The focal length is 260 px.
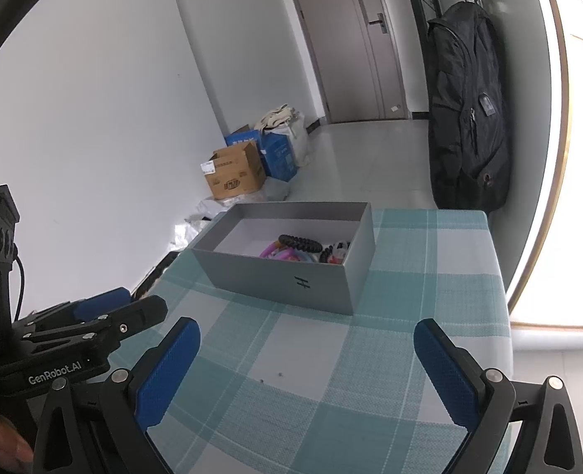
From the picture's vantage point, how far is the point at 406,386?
0.485 ft

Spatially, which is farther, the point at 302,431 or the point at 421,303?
the point at 421,303

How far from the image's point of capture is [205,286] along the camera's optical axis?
12.17 inches

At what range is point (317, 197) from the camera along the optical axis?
1.27 metres

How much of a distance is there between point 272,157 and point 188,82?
2.094 feet

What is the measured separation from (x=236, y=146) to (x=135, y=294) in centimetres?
85.8

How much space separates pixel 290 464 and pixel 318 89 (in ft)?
8.69

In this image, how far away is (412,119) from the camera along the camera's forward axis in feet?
6.65

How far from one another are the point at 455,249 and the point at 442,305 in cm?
7.7

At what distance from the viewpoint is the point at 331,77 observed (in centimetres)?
209.9

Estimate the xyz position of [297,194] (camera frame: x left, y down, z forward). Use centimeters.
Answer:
(-2.9, -22.5, 135.3)

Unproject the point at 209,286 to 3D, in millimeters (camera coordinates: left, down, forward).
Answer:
(103, 62, 306)

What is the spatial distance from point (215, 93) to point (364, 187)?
1.01 meters

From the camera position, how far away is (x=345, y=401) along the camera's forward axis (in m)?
0.15

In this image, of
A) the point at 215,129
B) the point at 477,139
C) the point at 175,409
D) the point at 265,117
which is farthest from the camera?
the point at 265,117

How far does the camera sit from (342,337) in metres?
0.20

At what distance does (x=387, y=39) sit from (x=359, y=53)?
0.29 m

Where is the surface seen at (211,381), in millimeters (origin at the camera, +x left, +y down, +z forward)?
(74, 129, 197)

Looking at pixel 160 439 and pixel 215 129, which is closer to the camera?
pixel 160 439

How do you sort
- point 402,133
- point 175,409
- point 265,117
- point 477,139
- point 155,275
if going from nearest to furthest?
point 175,409 < point 477,139 < point 155,275 < point 265,117 < point 402,133

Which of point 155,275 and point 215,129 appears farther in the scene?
point 215,129

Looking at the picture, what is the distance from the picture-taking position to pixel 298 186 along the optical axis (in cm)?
143.2

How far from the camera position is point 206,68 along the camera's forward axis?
46.63 inches
